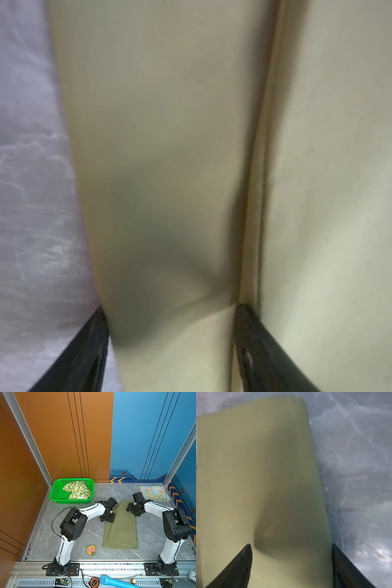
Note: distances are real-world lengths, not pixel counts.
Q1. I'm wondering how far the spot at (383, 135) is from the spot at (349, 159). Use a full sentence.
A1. The vector from the spot at (349, 159) to the spot at (383, 135) has a length of 0.6 in.

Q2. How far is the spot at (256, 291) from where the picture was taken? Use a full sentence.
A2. The spot at (256, 291) lies at roughly 4.0 in from the camera.

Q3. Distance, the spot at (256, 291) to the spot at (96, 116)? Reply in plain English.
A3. Straight-line distance, the spot at (256, 291) to the spot at (96, 116): 3.7 in.

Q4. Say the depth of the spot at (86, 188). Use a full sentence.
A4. The z-distance from the camera to the spot at (86, 188) is 3.1 in.

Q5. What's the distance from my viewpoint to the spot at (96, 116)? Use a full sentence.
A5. The photo places the spot at (96, 116) at a depth of 2.9 in.

